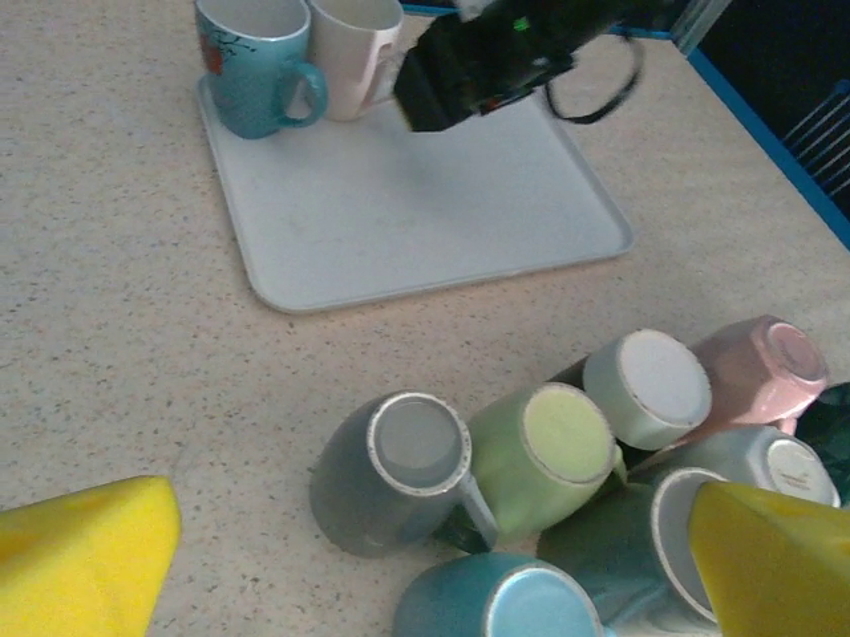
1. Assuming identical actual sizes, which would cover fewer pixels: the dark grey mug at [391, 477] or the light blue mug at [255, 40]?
the light blue mug
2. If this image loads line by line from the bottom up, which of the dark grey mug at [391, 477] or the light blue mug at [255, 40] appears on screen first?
the dark grey mug
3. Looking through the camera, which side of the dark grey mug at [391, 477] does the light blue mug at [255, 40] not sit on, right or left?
right
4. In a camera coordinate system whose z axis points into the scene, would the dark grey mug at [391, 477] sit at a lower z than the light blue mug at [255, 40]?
yes
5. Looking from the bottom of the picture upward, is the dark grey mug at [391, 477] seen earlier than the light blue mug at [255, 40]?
yes
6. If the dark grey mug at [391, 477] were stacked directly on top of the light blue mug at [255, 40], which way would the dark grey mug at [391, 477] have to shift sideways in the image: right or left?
left
